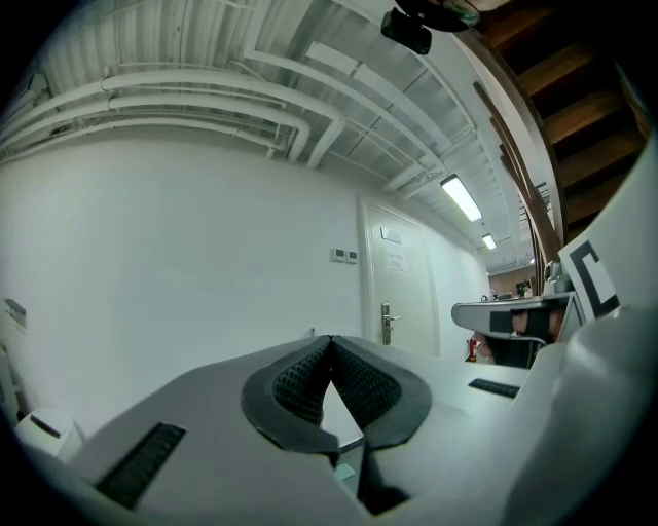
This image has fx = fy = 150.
**Question:** Tell me how much more distant the spot at pixel (446,354) is than the spot at pixel (203,295).
A: 97 cm
B: 46 cm
C: 203 cm
**Answer:** A: 97 cm

**Question:** Is the separation between the spot at pixel (365,123) and the camera under 50 cm?
A: Yes
B: No
**Answer:** B: No

**Question:** How far does the spot at pixel (328,208) sit from the spot at pixel (367,318)?
A: 91 cm
B: 196 cm
**Answer:** A: 91 cm

**Question:** I want to know how far the spot at pixel (203,295) is from the spot at pixel (365,123).
A: 299 cm
B: 177 cm
**Answer:** B: 177 cm

**Question:** Depth to the spot at pixel (219,134), please.
A: 156 cm
B: 285 cm
C: 86 cm
**Answer:** C: 86 cm

**Question:** Can you tell me whether the spot at pixel (452,209) or the spot at pixel (328,208) is closer to the camera?
A: the spot at pixel (328,208)
B: the spot at pixel (452,209)
**Answer:** A: the spot at pixel (328,208)

